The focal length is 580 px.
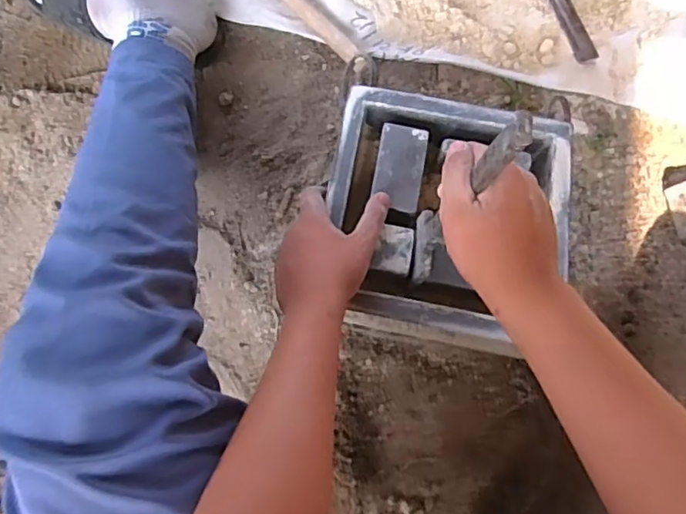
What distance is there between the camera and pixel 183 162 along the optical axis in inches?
22.46

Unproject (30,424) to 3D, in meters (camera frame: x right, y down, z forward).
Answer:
(-0.201, 0.105, 0.385)

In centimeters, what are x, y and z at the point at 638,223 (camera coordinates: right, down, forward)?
(36.3, -4.7, 74.1)

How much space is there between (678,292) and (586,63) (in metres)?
0.306

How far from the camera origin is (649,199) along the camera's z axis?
29.46 inches

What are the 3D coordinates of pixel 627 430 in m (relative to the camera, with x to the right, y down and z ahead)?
(0.167, 0.098, 0.372)

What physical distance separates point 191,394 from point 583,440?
25.5 cm

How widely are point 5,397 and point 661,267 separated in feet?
2.291

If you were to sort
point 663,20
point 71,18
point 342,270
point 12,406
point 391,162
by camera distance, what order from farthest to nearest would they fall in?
point 663,20, point 71,18, point 391,162, point 342,270, point 12,406

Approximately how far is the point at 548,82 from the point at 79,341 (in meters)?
0.646

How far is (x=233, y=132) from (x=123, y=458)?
18.03 inches

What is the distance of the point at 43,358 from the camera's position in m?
0.393

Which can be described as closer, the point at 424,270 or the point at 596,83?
the point at 424,270

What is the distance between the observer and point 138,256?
1.532ft

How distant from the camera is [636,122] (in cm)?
76.8

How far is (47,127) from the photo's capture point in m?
0.717

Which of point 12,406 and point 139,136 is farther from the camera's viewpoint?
point 139,136

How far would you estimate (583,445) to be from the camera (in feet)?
1.266

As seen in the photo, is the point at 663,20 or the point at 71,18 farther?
the point at 663,20

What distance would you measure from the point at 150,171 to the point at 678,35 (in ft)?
2.366

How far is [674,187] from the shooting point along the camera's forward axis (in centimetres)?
75.1

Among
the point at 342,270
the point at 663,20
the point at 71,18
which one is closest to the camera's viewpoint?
the point at 342,270

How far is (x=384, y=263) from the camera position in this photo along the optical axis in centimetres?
58.9
